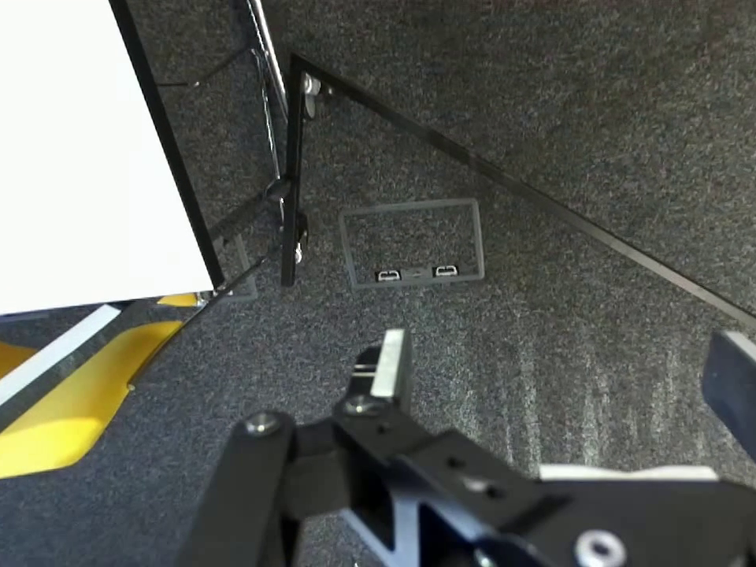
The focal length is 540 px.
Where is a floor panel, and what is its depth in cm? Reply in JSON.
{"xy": [416, 239], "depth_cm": 133.5}
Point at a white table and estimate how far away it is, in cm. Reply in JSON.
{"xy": [64, 158], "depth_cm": 52.0}
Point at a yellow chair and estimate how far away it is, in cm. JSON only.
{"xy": [72, 428], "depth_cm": 68.0}
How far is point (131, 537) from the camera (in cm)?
185.6
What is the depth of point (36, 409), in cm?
71.8
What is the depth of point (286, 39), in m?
1.156
